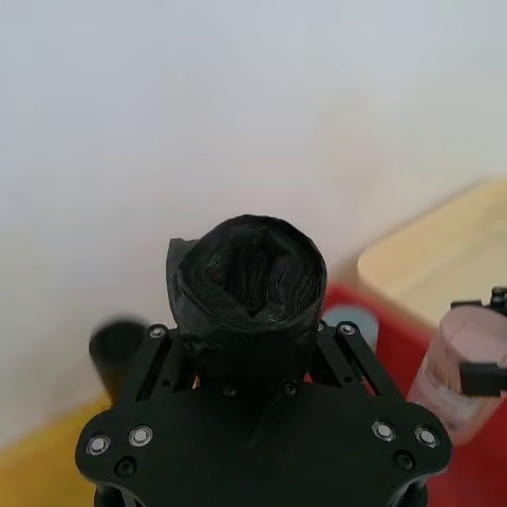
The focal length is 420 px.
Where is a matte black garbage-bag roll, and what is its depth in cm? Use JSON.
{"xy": [247, 280], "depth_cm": 13.5}
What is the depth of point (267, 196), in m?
0.363
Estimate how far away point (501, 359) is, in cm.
21.1
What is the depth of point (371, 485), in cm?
9.4
